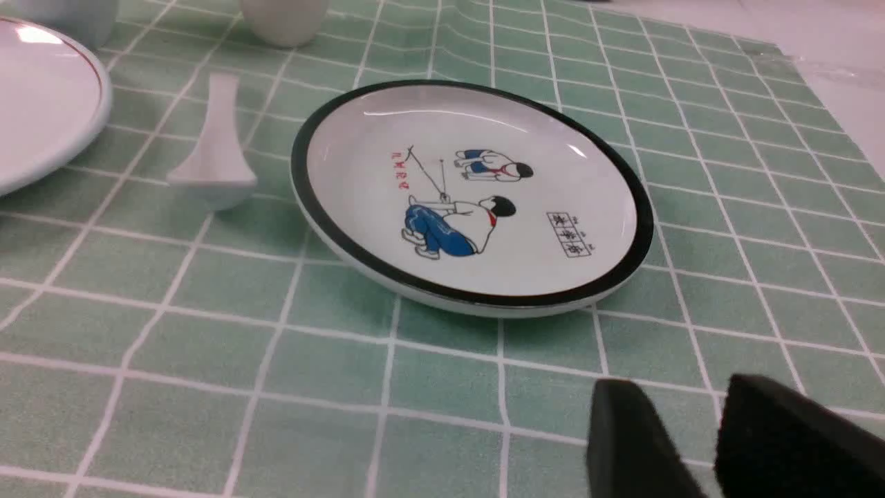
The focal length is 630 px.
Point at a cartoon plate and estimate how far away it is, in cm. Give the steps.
Position in the image: (468, 196)
Endpoints: (292, 155), (649, 244)
Apparent size = √((649 − 292)² + (244 − 155)²) = 368 px
Real size ≈ 18.6 cm
Distance from the camera = focal length × real size ÷ apparent size = 630 × 18.6 ÷ 368 = 31.8 cm
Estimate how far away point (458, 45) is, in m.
0.49
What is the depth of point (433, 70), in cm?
45.2
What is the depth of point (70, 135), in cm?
30.1
